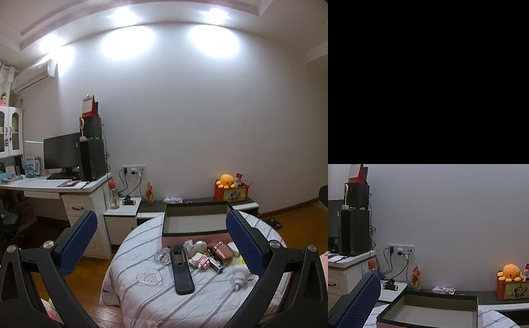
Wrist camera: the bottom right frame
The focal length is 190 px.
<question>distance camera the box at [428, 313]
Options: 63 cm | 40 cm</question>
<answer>63 cm</answer>
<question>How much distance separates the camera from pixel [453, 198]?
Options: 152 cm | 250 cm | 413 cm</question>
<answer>152 cm</answer>
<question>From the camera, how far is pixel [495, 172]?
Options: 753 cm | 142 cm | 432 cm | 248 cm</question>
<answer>142 cm</answer>
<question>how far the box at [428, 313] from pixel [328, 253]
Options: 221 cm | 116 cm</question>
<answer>116 cm</answer>
